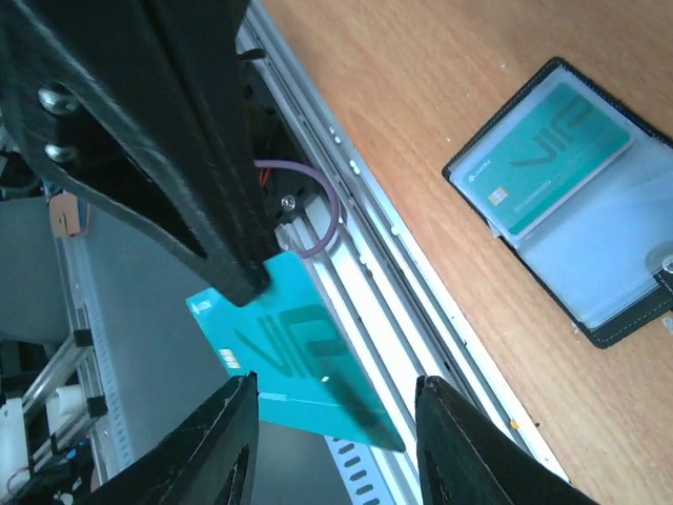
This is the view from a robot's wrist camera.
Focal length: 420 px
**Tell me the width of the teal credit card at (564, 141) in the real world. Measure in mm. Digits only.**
56

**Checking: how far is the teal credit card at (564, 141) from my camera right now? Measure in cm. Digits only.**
25.1

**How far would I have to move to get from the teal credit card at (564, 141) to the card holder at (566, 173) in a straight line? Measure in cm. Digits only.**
2.0

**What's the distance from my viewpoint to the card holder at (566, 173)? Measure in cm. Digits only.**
25.0

